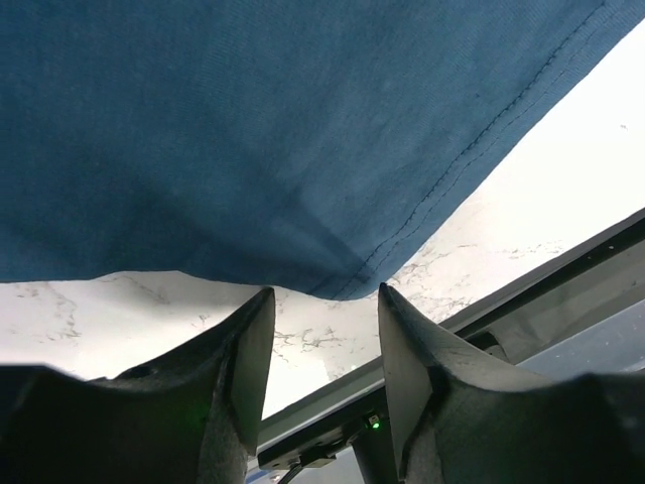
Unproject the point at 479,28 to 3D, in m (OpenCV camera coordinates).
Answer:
(0.035, -0.050, 0.092)

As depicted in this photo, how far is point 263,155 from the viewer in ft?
0.33

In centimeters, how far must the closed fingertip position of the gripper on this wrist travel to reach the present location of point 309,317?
2.8

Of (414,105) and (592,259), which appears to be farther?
(592,259)

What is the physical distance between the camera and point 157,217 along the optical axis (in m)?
0.10

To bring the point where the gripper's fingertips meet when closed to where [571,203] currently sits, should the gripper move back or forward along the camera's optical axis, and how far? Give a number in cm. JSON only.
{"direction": "forward", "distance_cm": 2.4}

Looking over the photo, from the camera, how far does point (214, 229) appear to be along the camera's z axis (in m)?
0.11

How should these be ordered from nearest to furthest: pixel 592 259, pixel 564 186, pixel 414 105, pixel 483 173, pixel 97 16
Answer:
pixel 97 16
pixel 414 105
pixel 483 173
pixel 564 186
pixel 592 259

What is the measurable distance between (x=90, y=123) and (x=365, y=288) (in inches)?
4.32

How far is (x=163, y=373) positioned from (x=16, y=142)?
54mm

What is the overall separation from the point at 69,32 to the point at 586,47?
0.12 metres

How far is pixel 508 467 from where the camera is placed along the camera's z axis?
48mm

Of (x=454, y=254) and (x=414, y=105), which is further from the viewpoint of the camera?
(x=454, y=254)

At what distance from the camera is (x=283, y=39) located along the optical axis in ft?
0.26

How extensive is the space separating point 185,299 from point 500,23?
0.403ft

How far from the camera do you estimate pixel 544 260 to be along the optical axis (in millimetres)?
210

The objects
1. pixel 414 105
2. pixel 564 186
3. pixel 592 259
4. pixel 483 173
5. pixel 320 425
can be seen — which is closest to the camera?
pixel 414 105

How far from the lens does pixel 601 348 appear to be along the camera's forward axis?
39.9 centimetres

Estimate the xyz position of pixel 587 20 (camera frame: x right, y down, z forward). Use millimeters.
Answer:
(65, -56, 98)

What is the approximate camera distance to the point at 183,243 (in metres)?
0.11

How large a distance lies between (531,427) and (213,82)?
0.08 m

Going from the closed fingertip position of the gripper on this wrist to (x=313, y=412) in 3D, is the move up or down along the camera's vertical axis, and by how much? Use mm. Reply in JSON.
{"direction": "down", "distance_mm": 98}

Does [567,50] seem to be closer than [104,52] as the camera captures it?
No

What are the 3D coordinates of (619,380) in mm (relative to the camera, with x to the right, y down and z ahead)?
(25, 12, 33)

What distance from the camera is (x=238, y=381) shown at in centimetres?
8.8

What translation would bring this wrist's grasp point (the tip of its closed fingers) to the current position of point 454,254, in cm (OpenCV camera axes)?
(5.7, -1.4, 2.4)

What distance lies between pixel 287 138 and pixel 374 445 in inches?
9.35
